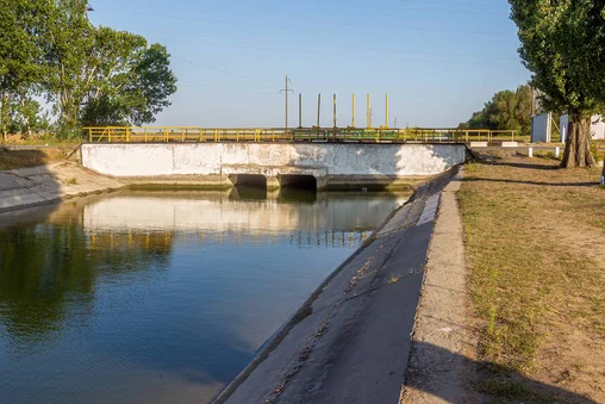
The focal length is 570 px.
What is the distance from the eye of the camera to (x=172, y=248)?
70.8 ft

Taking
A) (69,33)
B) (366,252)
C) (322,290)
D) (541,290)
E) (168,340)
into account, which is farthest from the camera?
(69,33)

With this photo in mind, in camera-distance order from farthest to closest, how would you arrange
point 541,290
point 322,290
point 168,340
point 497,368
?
point 322,290 → point 168,340 → point 541,290 → point 497,368

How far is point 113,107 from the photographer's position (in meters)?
59.4

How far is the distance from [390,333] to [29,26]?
54929 millimetres

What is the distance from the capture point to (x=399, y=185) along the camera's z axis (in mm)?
44613

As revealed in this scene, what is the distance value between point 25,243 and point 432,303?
18.7 meters

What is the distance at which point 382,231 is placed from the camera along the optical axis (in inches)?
849

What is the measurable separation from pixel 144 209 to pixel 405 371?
29585 millimetres

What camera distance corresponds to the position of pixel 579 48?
22.5 m

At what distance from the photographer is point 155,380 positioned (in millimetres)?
9567

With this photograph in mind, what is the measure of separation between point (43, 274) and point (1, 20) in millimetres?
41068

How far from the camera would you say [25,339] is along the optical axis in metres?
11.6

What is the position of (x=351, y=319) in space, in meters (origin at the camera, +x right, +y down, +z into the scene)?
(0.82, 1.95, 9.38)

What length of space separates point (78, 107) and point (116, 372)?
53.9m

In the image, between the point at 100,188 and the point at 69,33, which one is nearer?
the point at 100,188

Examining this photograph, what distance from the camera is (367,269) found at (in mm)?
14196

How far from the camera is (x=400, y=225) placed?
20374 mm

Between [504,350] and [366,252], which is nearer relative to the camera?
[504,350]

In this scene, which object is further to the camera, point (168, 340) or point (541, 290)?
point (168, 340)

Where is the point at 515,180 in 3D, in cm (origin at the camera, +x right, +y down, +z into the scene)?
(1048, -106, 2781)

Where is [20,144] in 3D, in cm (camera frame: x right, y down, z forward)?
(-2571, -522, 5209)

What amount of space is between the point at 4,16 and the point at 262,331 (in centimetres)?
4861
